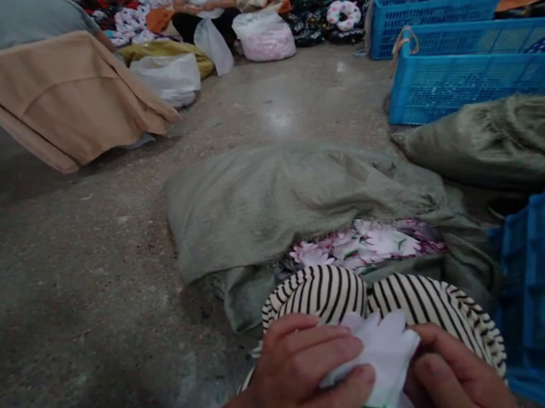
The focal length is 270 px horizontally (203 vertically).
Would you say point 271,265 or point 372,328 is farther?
point 271,265

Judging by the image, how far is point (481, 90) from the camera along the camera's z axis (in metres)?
1.00

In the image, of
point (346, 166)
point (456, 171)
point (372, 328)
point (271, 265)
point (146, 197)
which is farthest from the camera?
point (146, 197)

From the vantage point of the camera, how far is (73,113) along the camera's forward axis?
1014mm

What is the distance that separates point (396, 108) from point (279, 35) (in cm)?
130.4

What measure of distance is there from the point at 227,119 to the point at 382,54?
124.7 centimetres

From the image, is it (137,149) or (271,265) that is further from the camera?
(137,149)

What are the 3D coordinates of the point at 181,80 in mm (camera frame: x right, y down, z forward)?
(-510, -922, 1405)

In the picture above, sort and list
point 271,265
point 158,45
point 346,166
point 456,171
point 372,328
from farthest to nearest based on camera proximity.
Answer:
point 158,45, point 456,171, point 346,166, point 271,265, point 372,328

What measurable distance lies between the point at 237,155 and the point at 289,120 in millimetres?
703

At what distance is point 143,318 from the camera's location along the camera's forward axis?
848 millimetres

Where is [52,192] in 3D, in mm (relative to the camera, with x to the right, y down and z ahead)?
(-1001, -77, 1260)

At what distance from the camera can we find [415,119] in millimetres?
1205

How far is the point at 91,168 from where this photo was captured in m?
1.32

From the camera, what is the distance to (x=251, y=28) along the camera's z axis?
1.68m

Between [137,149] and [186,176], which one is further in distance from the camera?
[137,149]

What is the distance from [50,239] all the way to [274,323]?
1.20 metres

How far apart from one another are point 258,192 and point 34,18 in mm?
1031

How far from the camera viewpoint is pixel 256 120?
1.44 meters

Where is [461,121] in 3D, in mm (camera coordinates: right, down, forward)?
(597, -347, 808)

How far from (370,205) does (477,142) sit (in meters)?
0.42

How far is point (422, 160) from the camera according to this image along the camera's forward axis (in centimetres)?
100.2

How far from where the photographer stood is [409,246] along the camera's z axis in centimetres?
70.7
